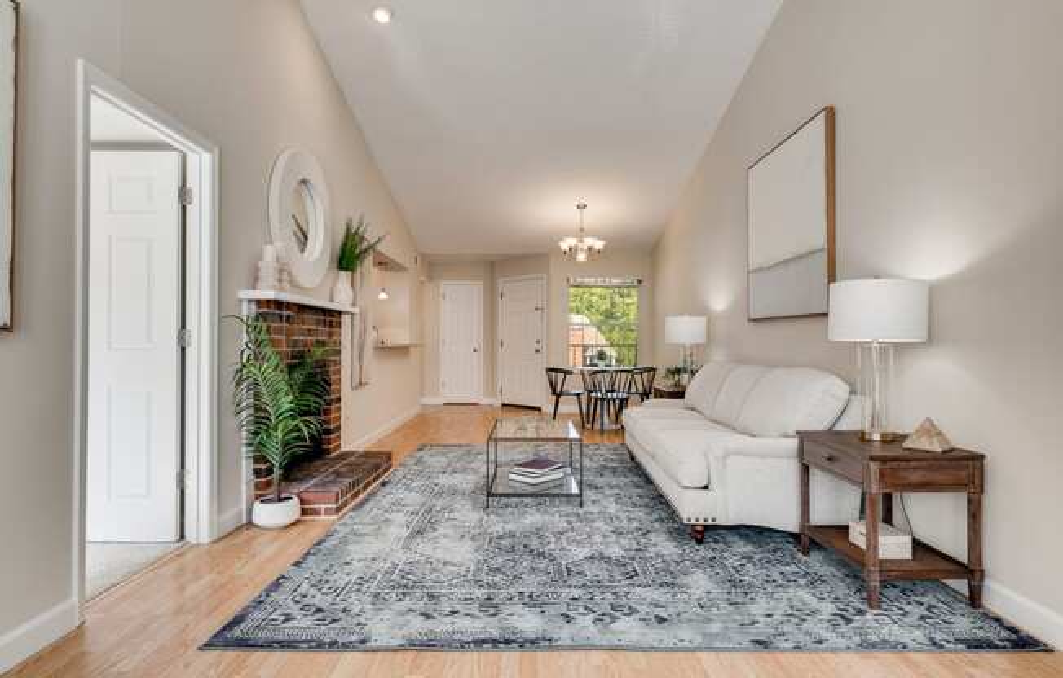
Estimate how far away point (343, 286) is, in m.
4.54
